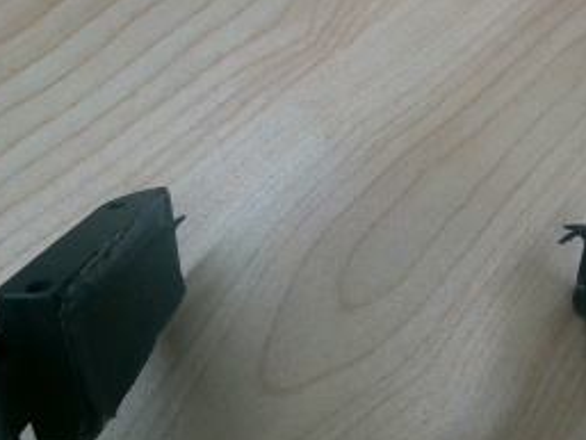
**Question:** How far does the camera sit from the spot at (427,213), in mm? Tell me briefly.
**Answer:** The estimated depth of the spot at (427,213) from the camera is 105 millimeters.

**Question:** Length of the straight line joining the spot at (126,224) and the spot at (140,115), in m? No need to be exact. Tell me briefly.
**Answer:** The spot at (140,115) lies at a distance from the spot at (126,224) of about 0.05 meters.

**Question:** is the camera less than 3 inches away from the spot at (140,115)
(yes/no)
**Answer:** no

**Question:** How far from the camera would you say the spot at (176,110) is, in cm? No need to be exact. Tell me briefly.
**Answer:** In camera coordinates, the spot at (176,110) has a depth of 12 centimeters.

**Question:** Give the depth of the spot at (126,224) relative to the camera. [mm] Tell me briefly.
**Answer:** The spot at (126,224) has a depth from the camera of 80 millimeters.

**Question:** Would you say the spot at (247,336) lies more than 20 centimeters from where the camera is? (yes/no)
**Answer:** no

